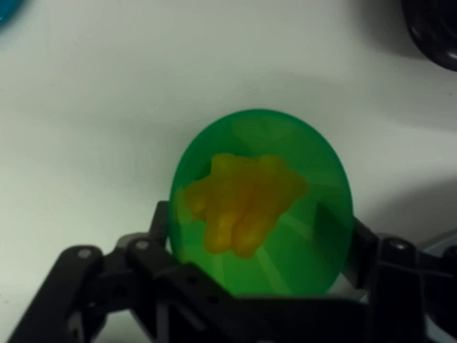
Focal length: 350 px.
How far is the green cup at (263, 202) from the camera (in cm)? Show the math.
Real size ≈ 7.7 cm
Edge pixels: (170, 202), (352, 202)
Size in pixels = 352 - 170 = 182 px
Distance = focal length · real size / size in pixels = 350 · 7.7 / 182 = 14.8 cm
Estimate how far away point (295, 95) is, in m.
0.205
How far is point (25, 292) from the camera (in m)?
0.219
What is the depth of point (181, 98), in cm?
20.8
